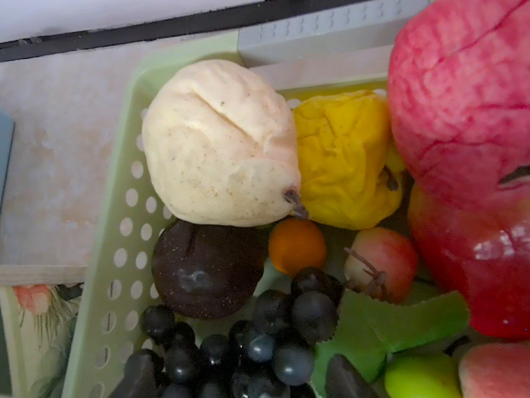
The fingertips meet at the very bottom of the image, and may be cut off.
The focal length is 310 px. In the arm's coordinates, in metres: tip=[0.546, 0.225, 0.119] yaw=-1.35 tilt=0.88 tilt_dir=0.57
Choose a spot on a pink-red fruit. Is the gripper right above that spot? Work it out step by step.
Pink-red fruit: at (518, 77)
Going straight down, the gripper lands at: (273, 357)
Error right in the image ≈ 0.085 m
Error up in the image ≈ 0.071 m
Image right, in the arm's axes = (cos(yaw), sin(yaw)) = (cos(-1.35), sin(-1.35)) = (0.219, -0.976)
Image up, in the arm's axes = (-sin(yaw), cos(yaw)) = (0.976, 0.219)
Move = error right · image right + error up · image up = 0.085 · (0.219, -0.976) + 0.071 · (0.976, 0.219) = (0.088, -0.067) m
New position = tip + move = (0.546, 0.225) + (0.088, -0.067) = (0.634, 0.158) m
Distance to move = √(0.088² + (-0.067)²) = 0.111 m
Lined up (within 0.02 m)? 0.111 ≥ 0.02, so no
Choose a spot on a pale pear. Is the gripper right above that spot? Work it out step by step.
Pale pear: at (221, 145)
Going straight down, the gripper lands at: (273, 357)
Error right in the image ≈ -0.006 m
Error up in the image ≈ 0.074 m
Image right, in the arm's axes = (cos(yaw), sin(yaw)) = (cos(-1.35), sin(-1.35)) = (0.219, -0.976)
Image up, in the arm's axes = (-sin(yaw), cos(yaw)) = (0.976, 0.219)
Move = error right · image right + error up · image up = -0.006 · (0.219, -0.976) + 0.074 · (0.976, 0.219) = (0.071, 0.022) m
New position = tip + move = (0.546, 0.225) + (0.071, 0.022) = (0.617, 0.247) m
Distance to move = √(0.071² + 0.022²) = 0.074 m
Lined up (within 0.02 m)? 0.074 ≥ 0.02, so no
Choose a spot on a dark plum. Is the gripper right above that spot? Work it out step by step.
Dark plum: at (201, 269)
Going straight down, the gripper lands at: (273, 357)
Error right in the image ≈ -0.033 m
Error up in the image ≈ 0.035 m
Image right, in the arm's axes = (cos(yaw), sin(yaw)) = (cos(-1.35), sin(-1.35)) = (0.219, -0.976)
Image up, in the arm's axes = (-sin(yaw), cos(yaw)) = (0.976, 0.219)
Move = error right · image right + error up · image up = -0.033 · (0.219, -0.976) + 0.035 · (0.976, 0.219) = (0.027, 0.040) m
New position = tip + move = (0.546, 0.225) + (0.027, 0.040) = (0.573, 0.265) m
Distance to move = √(0.027² + 0.040²) = 0.048 m
Lined up (within 0.02 m)? 0.048 ≥ 0.02, so no
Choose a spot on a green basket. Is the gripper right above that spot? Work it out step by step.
Green basket: at (116, 221)
Going straight down, the gripper lands at: (273, 357)
Error right in the image ≈ -0.077 m
Error up in the image ≈ 0.058 m
Image right, in the arm's axes = (cos(yaw), sin(yaw)) = (cos(-1.35), sin(-1.35)) = (0.219, -0.976)
Image up, in the arm's axes = (-sin(yaw), cos(yaw)) = (0.976, 0.219)
Move = error right · image right + error up · image up = -0.077 · (0.219, -0.976) + 0.058 · (0.976, 0.219) = (0.040, 0.088) m
New position = tip + move = (0.546, 0.225) + (0.040, 0.088) = (0.586, 0.313) m
Distance to move = √(0.040² + 0.088²) = 0.097 m
Lined up (within 0.02 m)? 0.097 ≥ 0.02, so no
